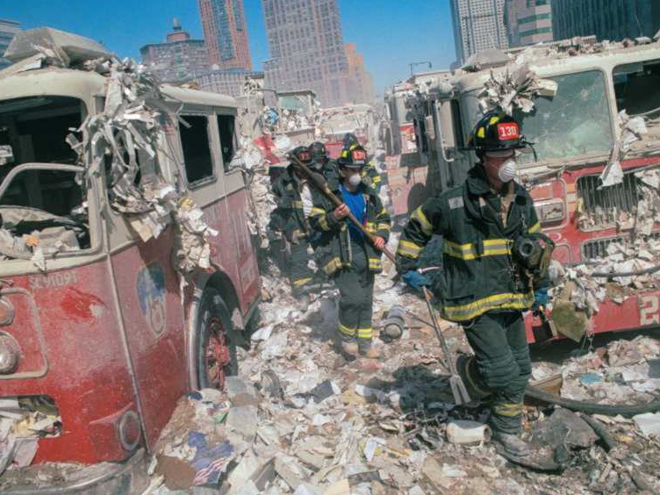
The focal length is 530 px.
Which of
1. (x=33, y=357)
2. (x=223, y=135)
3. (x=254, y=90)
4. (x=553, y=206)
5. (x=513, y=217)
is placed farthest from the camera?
(x=254, y=90)

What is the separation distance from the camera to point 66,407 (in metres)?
2.52

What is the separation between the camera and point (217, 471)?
279 cm

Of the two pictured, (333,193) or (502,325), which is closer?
(502,325)

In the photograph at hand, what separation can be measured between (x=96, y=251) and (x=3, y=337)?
1.91ft

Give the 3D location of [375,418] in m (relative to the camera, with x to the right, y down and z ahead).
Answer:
(0.32, 1.20, 3.75)

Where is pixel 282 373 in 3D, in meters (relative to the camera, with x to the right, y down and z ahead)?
(-0.43, 1.13, 4.81)

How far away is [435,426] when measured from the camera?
11.6 ft

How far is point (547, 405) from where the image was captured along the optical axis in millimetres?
3482

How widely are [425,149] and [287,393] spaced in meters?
5.15

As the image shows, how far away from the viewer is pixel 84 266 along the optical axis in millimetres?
2463

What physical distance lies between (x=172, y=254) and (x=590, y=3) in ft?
166

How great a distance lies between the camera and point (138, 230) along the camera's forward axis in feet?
9.25

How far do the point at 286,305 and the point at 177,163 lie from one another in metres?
3.51

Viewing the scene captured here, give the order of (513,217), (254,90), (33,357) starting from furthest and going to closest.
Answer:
(254,90), (513,217), (33,357)

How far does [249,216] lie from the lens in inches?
240

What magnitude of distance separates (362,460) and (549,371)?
1.79 m

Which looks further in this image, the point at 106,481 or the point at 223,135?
the point at 223,135

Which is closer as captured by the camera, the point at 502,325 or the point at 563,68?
the point at 502,325

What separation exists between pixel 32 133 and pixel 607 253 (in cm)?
472

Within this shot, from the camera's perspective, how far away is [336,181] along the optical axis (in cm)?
485

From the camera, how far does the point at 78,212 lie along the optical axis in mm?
2668

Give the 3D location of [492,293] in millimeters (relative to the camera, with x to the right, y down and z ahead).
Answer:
(923, 261, 2989)
